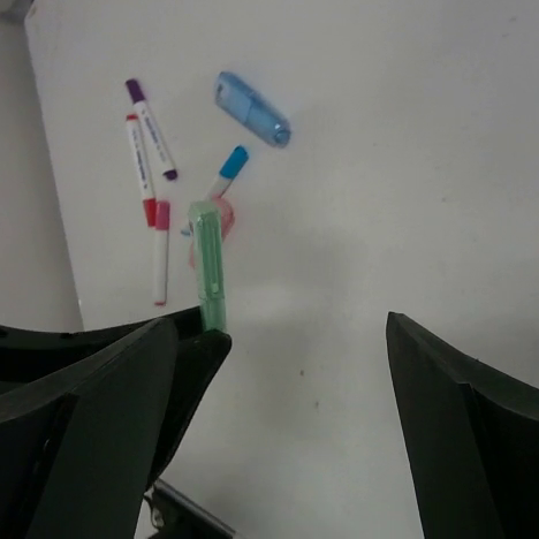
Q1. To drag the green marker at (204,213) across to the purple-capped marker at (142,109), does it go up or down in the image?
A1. up

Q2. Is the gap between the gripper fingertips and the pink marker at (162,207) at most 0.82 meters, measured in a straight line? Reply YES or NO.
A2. YES

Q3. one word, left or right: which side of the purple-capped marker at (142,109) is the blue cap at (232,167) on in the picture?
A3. right

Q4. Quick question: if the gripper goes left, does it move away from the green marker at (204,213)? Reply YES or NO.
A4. NO

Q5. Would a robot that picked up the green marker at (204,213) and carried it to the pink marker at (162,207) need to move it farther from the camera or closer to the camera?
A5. farther

